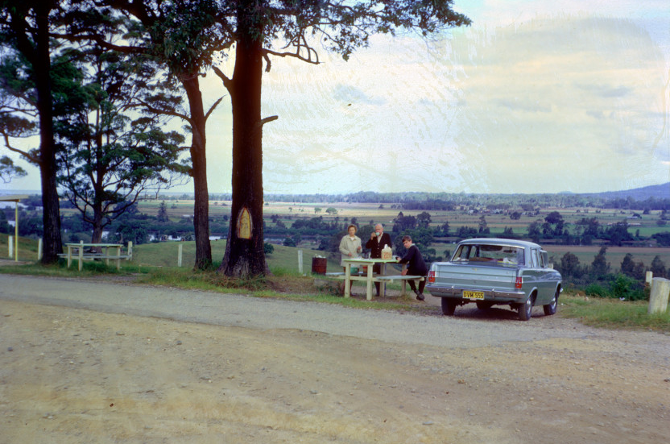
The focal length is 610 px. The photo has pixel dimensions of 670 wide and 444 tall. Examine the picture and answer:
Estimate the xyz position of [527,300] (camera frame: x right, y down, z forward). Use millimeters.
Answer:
(3793, 1537, 11963)

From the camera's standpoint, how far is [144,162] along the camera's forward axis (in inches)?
1386

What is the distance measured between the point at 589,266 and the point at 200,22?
38.0 m

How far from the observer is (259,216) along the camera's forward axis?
651 inches

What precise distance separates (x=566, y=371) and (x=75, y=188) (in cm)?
3465

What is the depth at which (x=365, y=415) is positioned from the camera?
5.35 meters

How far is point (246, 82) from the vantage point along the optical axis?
644 inches

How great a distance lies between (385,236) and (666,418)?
1010 cm

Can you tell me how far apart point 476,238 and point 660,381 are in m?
6.81

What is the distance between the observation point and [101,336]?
8113mm

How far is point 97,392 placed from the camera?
5.78 metres

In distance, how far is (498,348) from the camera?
845 cm

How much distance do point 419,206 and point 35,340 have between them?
167 feet

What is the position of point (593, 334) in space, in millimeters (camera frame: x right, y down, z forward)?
(4322, 1869, 10145)

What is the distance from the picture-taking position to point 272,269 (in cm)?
1924

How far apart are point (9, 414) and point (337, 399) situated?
9.45 feet

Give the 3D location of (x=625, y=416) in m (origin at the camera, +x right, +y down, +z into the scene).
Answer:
(2.65, 1.77, 5.54)

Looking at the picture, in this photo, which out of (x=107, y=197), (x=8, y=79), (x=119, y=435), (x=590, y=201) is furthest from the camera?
(x=590, y=201)

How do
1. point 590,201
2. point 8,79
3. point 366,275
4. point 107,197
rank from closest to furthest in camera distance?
point 366,275
point 8,79
point 107,197
point 590,201

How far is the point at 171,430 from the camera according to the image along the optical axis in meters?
4.92

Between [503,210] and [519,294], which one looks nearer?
[519,294]

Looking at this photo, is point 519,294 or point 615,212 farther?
point 615,212
